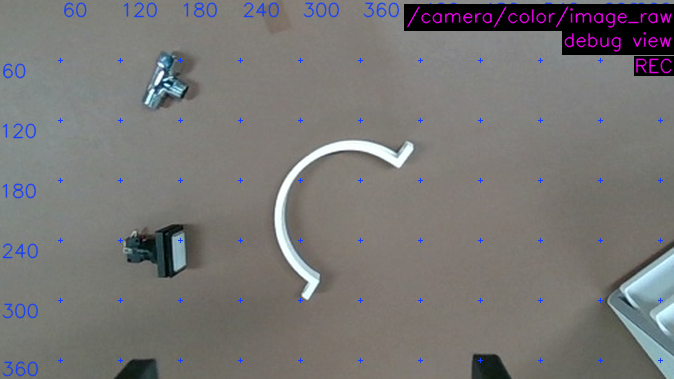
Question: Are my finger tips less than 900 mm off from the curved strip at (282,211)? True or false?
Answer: True.

